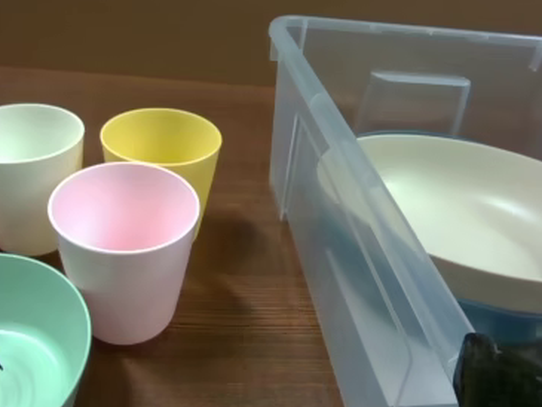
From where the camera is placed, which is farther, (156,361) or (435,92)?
(435,92)

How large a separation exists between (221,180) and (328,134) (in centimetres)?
19.8

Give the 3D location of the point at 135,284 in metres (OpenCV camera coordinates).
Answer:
(-0.065, 0.039, 0.229)

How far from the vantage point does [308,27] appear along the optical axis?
1.233 ft

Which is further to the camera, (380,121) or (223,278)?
(380,121)

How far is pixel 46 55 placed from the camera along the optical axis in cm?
54.6

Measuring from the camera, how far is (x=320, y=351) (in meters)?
0.290

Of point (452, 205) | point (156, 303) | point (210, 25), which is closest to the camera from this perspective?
point (156, 303)

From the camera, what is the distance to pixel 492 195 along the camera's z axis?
1.278 ft

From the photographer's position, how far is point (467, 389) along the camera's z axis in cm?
9.6

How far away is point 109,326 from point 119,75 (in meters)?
0.398

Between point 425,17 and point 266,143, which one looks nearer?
point 266,143

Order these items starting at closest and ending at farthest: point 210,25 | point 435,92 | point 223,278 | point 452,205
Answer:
point 223,278 < point 452,205 < point 435,92 < point 210,25

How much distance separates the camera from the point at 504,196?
1.268 ft

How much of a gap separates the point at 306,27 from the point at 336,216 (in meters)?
0.195

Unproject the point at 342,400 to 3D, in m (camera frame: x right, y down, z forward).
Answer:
(0.037, 0.104, 0.261)

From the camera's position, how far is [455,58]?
414mm

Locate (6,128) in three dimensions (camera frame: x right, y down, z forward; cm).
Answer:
(-17.6, -5.0, 30.5)

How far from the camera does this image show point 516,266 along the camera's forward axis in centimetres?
34.3

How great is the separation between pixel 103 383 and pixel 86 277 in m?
0.064

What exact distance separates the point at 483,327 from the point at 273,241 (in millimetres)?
152

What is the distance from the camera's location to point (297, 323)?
0.997 feet

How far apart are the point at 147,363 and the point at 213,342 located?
1.55 inches
